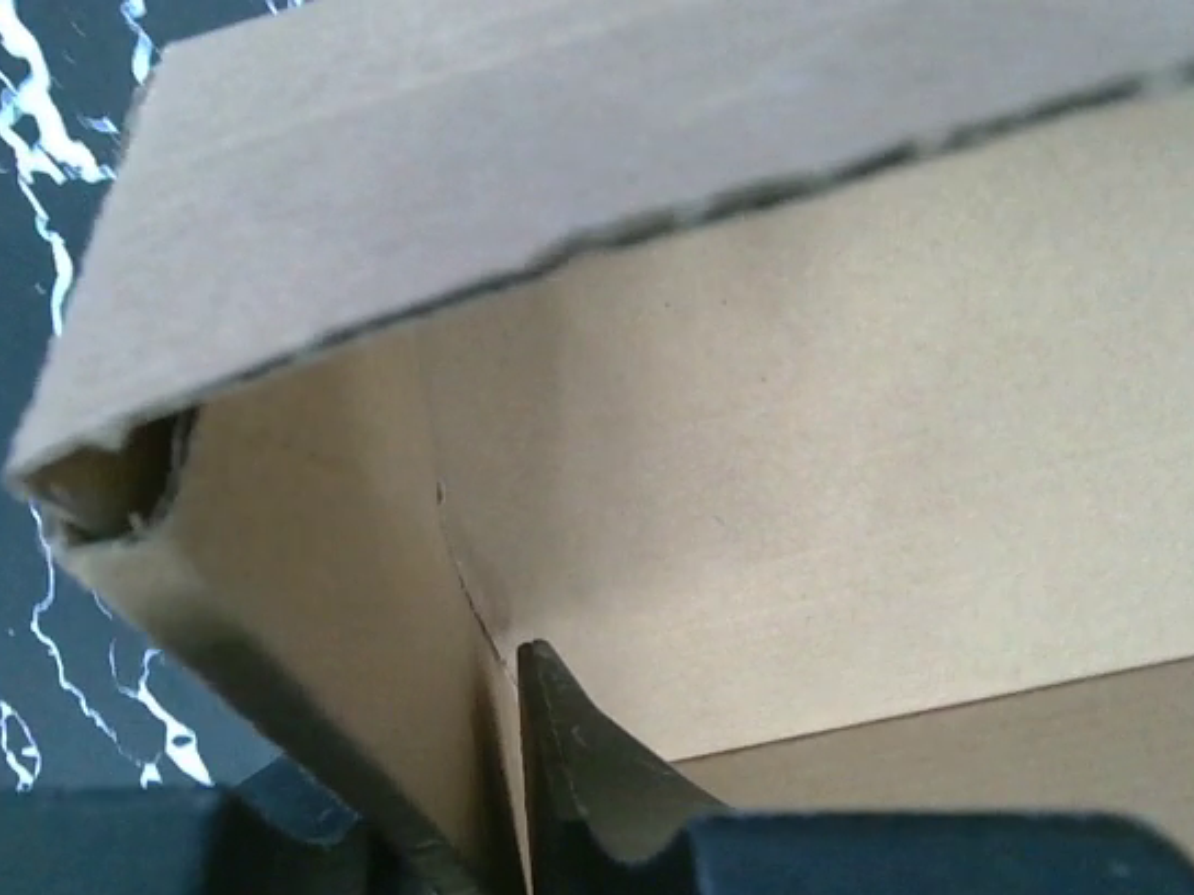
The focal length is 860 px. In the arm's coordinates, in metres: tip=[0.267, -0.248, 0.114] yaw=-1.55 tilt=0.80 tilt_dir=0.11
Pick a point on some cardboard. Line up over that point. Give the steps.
Cardboard: pixel (828, 466)
Spot straight below the gripper: (529, 574)
Offset right in the picture ≈ 0.065 m
Offset up in the picture ≈ 0.032 m
Picture right, in the arm's axes = (cos(yaw), sin(yaw)) = (cos(-1.55), sin(-1.55)) = (0.021, -1.000)
Picture up, in the arm's axes = (-sin(yaw), cos(yaw)) = (1.000, 0.021)
Move = offset right · picture right + offset up · picture up = 0.065 · (0.021, -1.000) + 0.032 · (1.000, 0.021) = (0.033, -0.064) m
New position = tip + move = (0.267, -0.248) + (0.033, -0.064) = (0.300, -0.312) m
Distance to move = √(0.033² + (-0.064)²) = 0.072 m
Lined up already (within 0.02 m)? 0.072 ≥ 0.02, so no
